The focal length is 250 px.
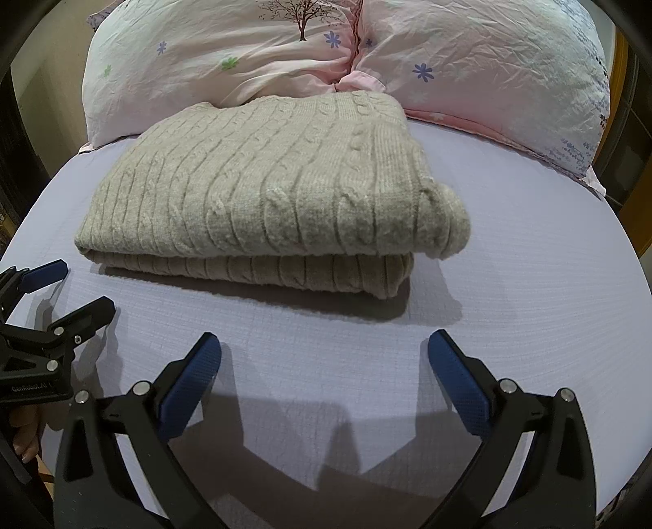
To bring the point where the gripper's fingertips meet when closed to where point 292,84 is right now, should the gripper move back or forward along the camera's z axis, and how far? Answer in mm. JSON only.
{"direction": "forward", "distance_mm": 112}

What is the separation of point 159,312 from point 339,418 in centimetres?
11.1

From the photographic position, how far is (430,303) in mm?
123

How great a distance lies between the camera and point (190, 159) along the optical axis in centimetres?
12.1

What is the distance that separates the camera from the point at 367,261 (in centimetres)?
10.9

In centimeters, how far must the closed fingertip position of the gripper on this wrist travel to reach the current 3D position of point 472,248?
11.0

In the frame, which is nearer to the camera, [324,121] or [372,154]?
[372,154]

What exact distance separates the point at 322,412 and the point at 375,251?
7.2 cm

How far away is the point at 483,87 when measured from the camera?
0.20 m

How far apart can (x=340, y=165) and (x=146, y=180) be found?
120mm

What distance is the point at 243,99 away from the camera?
0.834ft

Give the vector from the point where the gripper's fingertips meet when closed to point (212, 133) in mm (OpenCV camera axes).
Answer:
(-79, -133, 15)

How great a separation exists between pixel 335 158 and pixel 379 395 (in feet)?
0.35

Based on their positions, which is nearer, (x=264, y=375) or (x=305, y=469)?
(x=305, y=469)

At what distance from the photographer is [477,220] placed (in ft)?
0.52

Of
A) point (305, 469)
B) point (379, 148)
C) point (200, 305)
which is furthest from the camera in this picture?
point (200, 305)

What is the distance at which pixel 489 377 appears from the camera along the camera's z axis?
0.220ft

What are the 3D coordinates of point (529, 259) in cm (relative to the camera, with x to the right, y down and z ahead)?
(15.1, -0.9, 13.8)

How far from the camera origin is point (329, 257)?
0.11 metres

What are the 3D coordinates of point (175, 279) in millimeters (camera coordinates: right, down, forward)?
(-89, 5, 132)

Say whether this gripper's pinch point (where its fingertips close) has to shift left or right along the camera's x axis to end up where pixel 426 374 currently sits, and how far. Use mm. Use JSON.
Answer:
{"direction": "right", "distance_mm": 47}

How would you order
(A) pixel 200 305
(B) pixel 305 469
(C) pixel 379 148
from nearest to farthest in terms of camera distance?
(B) pixel 305 469, (C) pixel 379 148, (A) pixel 200 305

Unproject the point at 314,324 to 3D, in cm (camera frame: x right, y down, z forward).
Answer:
(-0.4, 2.5, 11.9)

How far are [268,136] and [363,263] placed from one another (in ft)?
0.30

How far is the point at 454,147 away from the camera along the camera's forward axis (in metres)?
0.23

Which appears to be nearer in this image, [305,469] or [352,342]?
[305,469]

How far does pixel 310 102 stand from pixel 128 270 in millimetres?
190
